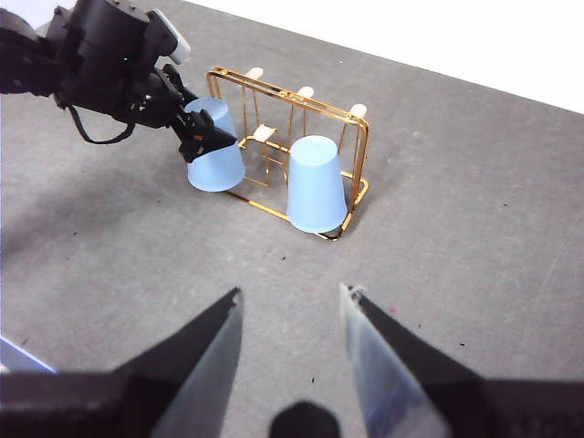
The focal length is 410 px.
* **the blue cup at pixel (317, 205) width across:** 0.07 meters
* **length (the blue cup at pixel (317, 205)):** 0.12 meters
